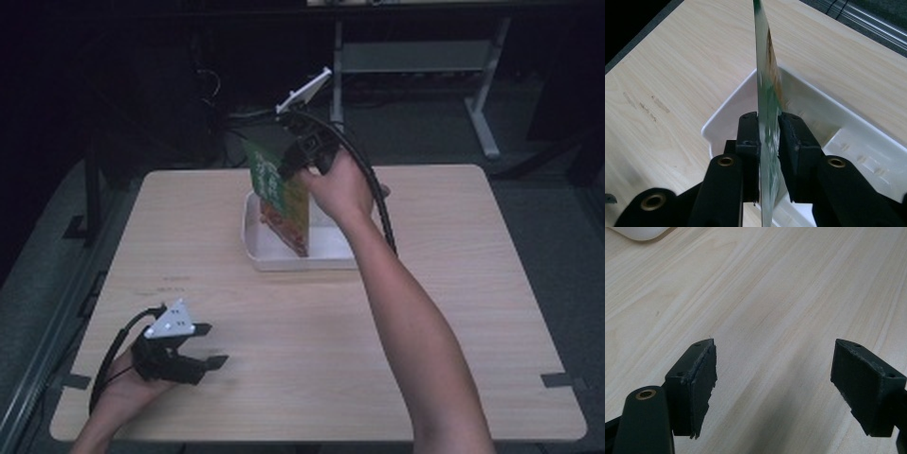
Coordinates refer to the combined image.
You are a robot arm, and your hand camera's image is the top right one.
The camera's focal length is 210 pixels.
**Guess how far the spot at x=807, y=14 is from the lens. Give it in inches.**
14.5 in.

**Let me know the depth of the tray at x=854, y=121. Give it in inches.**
8.8 in.

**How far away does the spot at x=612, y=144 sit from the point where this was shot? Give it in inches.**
13.6 in.

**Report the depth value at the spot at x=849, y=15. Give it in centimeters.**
108.0 cm.

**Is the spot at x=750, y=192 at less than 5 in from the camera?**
Yes.

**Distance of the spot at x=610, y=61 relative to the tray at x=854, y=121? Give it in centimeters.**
126.7 cm.

